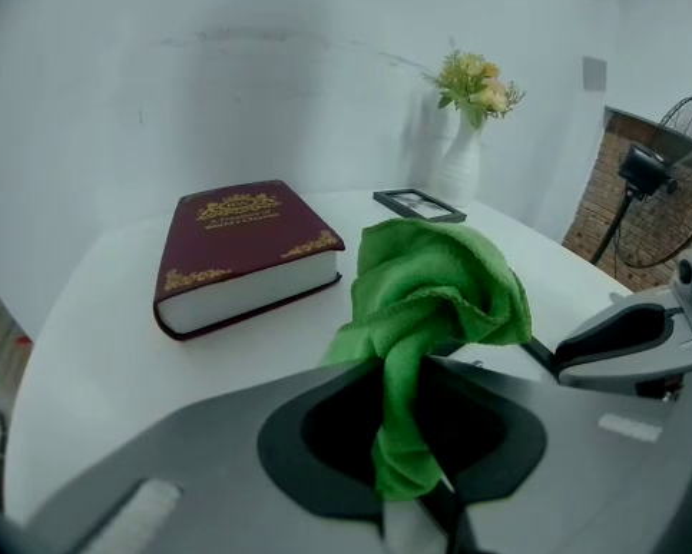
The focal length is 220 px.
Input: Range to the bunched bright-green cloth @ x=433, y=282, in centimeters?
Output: 9.0
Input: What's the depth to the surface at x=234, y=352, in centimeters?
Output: 15.6
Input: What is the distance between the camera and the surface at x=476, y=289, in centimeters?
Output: 8.3
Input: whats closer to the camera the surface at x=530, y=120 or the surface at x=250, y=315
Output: surface at x=250, y=315
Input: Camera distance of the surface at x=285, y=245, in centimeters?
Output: 18.2
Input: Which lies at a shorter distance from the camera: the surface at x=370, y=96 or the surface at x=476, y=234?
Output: surface at x=476, y=234
